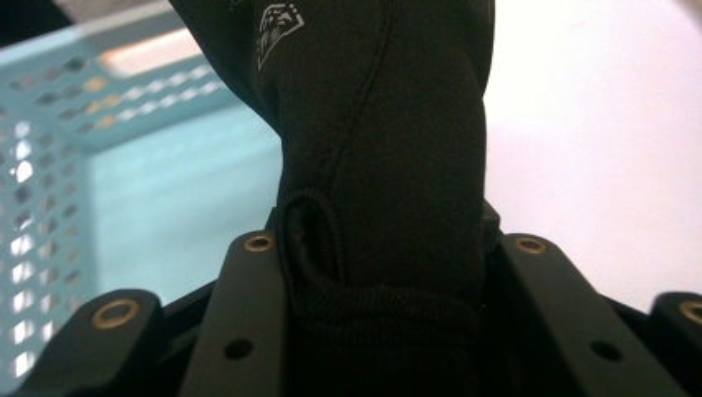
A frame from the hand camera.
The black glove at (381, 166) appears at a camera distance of 7.3 centimeters.
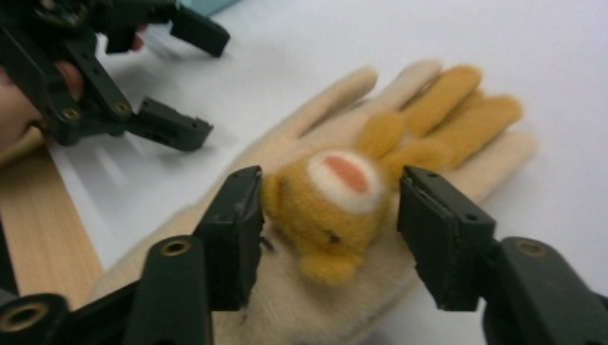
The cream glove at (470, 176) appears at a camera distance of 11.9 centimeters.
